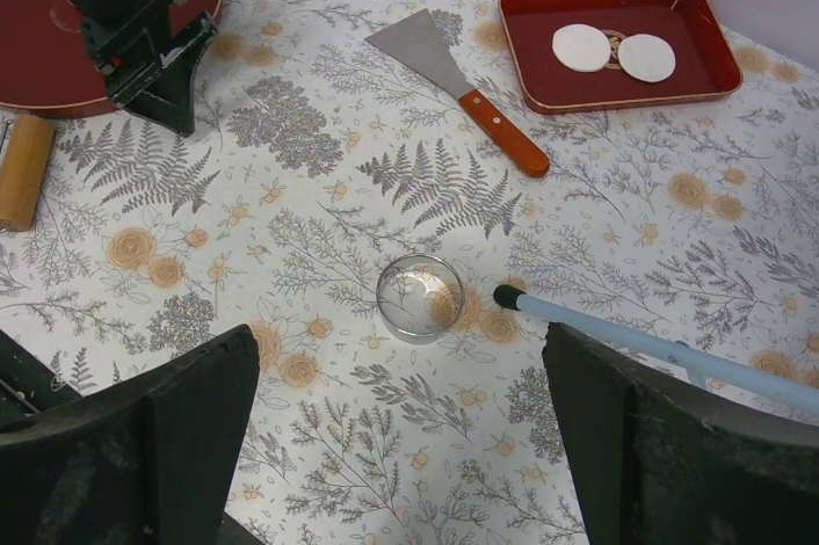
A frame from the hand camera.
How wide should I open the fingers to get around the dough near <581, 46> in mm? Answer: 64 millimeters
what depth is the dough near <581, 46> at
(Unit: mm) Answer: 542 millimeters
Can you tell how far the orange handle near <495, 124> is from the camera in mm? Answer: 488 millimeters
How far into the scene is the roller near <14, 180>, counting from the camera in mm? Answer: 429 millimeters
